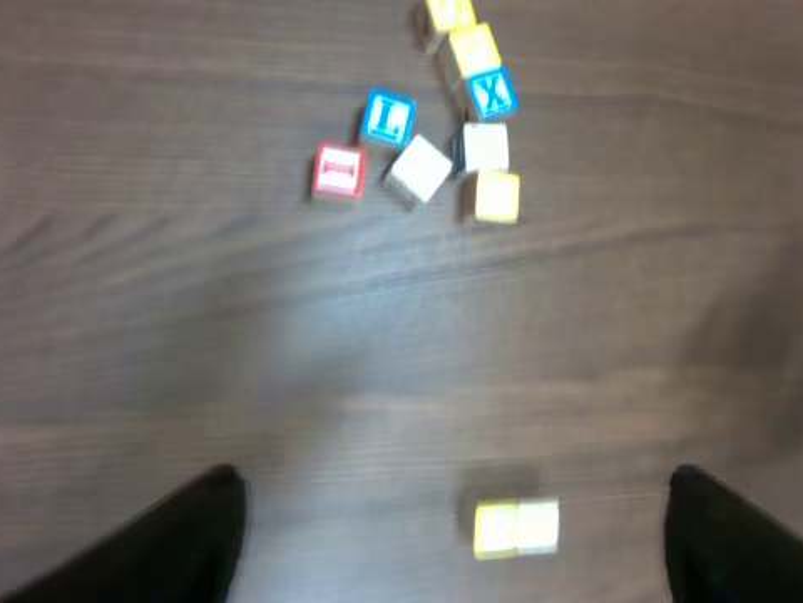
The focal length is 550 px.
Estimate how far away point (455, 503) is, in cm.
38.2
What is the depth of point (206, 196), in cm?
34.0
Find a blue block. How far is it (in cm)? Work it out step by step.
Position in the image: (491, 91)
Edge pixels: (485, 73), (500, 116)
Size in the image = sqrt((500 - 485)**2 + (116 - 73)**2) = 46 px
Real size ~ 3.0 cm
Distance = focal length * real size / size in the image = 550 * 3.0 / 46 = 35.9 cm
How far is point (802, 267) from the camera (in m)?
0.470
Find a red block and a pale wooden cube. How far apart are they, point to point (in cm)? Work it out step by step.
Red block: at (338, 158), depth ~ 33.3 cm
Pale wooden cube: at (480, 153), depth ~ 35.9 cm
Difference in the image plane ~ 8.9 cm
Depth difference = 35.9 - 33.3 = 2.6 cm
Distance = sqrt(difference in the image plane**2 + depth difference**2) = sqrt(8.9**2 + 2.6**2) = 9.3 cm
